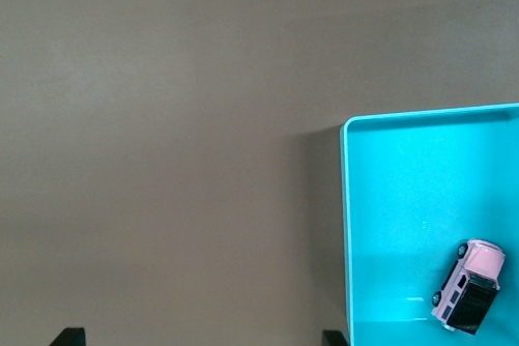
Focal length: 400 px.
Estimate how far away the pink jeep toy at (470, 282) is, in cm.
54.0
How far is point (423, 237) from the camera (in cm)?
57.5
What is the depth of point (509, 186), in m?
0.54
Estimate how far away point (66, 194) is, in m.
0.62
